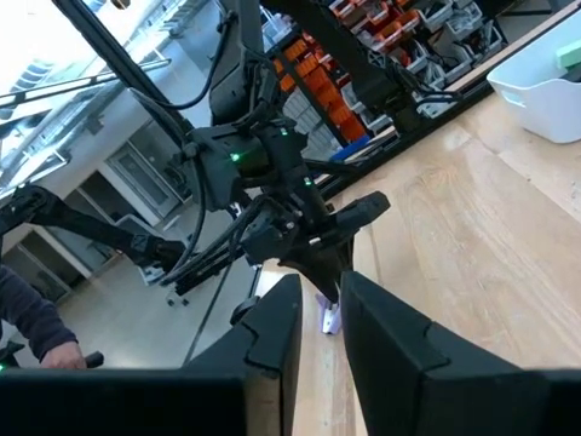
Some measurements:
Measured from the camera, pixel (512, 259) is 14.0 in away.
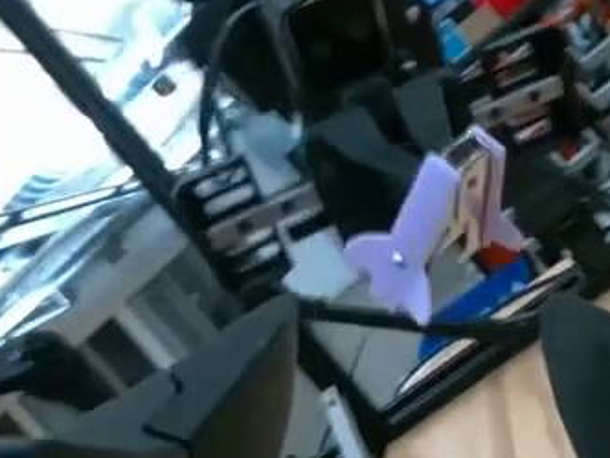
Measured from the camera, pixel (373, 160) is 8.9 in away.
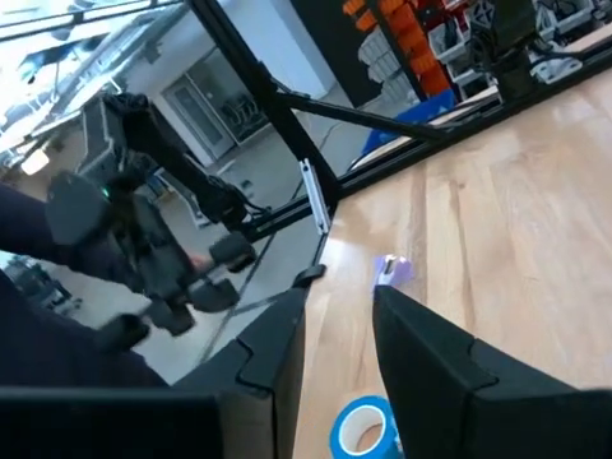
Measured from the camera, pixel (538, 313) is 13.6 in away.
